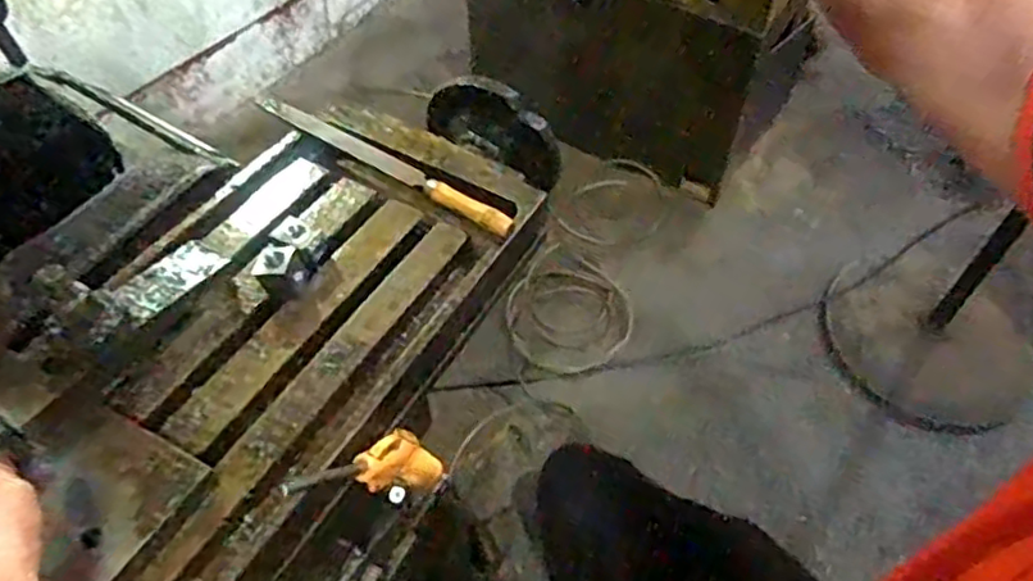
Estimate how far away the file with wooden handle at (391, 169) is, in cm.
65.3
